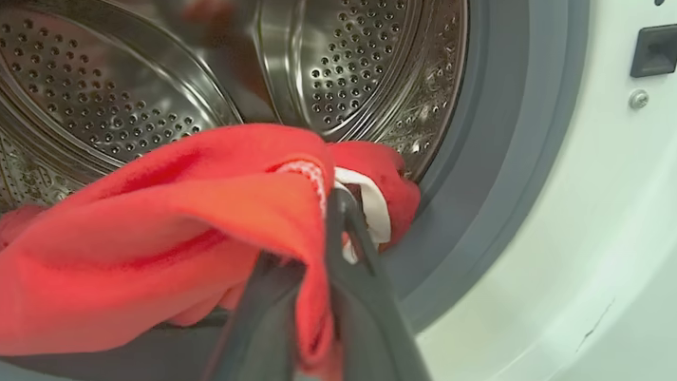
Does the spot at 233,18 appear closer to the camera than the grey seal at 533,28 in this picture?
no

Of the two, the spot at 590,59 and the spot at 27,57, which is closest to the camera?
spot at 590,59

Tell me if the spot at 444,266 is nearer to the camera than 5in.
no

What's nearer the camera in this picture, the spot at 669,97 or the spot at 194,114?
spot at 669,97

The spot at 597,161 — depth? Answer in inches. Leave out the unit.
8.4

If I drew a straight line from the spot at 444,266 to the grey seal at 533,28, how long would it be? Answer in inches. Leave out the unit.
4.5

